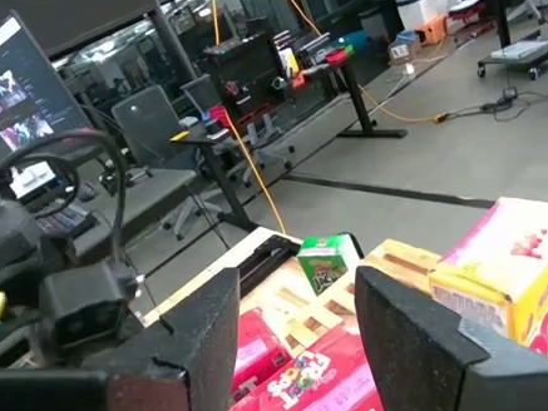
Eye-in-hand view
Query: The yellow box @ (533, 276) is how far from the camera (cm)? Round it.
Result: Roughly 18 centimeters.
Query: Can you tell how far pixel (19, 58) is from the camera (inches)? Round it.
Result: It's about 40 inches away.
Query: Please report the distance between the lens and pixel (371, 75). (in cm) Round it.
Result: It's about 487 centimeters away.
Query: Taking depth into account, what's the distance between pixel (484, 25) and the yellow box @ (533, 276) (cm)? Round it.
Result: About 557 centimeters.
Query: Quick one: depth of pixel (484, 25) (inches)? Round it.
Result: Pixel (484, 25) sits about 188 inches away.
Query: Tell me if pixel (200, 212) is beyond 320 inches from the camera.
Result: Nope
